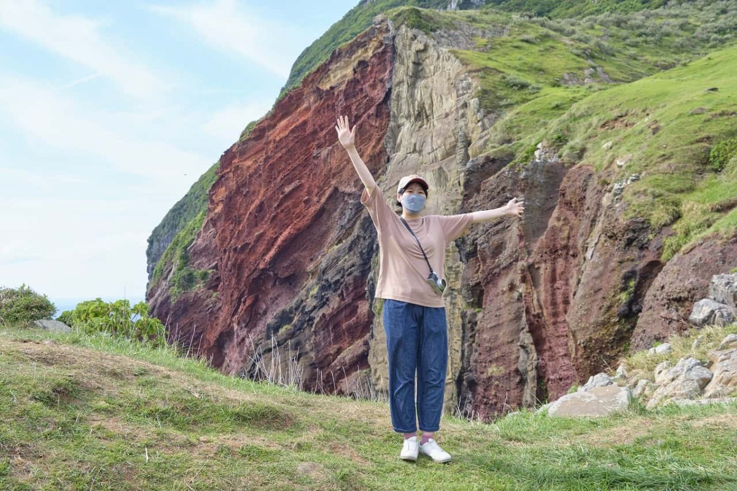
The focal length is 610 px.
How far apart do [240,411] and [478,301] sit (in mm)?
16483

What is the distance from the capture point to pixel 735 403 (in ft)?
19.4

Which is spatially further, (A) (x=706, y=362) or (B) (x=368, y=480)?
(A) (x=706, y=362)

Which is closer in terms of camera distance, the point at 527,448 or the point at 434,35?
the point at 527,448

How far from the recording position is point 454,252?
24.8m

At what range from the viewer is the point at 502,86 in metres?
29.7

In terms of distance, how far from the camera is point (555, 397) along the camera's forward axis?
15.9 m

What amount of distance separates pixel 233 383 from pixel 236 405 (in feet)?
6.86

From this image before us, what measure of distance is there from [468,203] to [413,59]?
663 inches

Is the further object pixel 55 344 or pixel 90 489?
pixel 55 344

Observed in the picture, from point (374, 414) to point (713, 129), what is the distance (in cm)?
1310

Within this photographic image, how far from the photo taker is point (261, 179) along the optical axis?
44188mm

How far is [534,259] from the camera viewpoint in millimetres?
18109

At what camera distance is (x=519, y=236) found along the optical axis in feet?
63.1

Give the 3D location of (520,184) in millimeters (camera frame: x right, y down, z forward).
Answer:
(4818, -1927, 19203)

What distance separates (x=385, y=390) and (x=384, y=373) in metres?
3.23

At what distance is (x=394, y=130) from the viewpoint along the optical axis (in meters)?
36.6

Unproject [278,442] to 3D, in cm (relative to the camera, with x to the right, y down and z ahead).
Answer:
(-71, 155, 475)

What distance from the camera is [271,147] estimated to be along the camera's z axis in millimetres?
44000

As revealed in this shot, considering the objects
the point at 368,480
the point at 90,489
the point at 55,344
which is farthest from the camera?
the point at 55,344

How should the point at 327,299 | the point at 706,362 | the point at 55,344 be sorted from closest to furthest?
the point at 55,344, the point at 706,362, the point at 327,299

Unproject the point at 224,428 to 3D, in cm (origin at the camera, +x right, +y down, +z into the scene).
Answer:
(-117, 148, 491)

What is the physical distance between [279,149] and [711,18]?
3885cm
